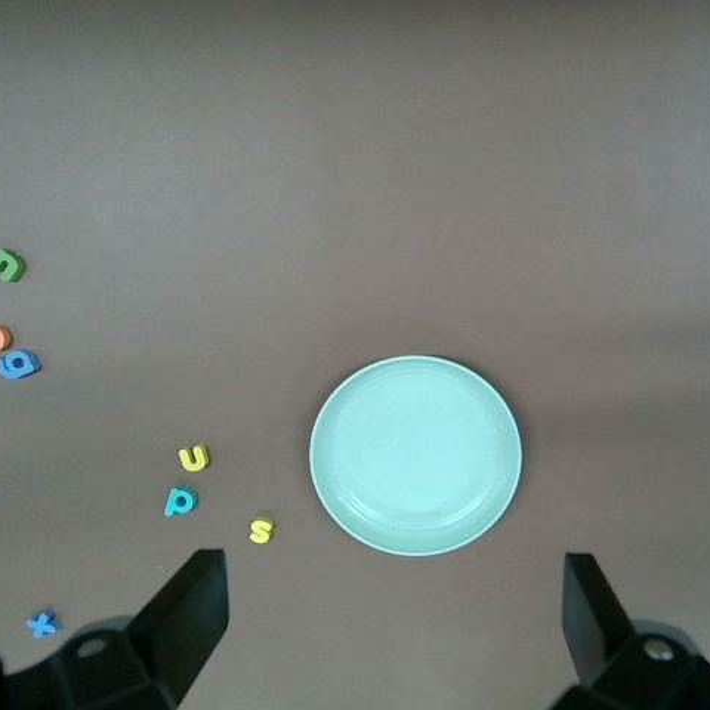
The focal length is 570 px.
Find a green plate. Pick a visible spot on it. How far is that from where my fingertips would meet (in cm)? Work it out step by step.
Where the fingertips would meet: at (400, 565), depth ~ 16.4 cm
Green plate: at (414, 454), depth ~ 55.5 cm
Ahead = object depth - fingertip depth = 55.5 - 16.4 = 39.1 cm
Right of the fingertips ~ -1.2 cm
Down from the fingertips ~ 3.5 cm
Distance = sqrt(ahead**2 + right**2 + down**2) = sqrt(39.1**2 + (-1.2)**2 + 3.5**2) = 39.3 cm
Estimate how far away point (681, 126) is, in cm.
49.7
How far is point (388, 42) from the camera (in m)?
0.485
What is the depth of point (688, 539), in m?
0.576
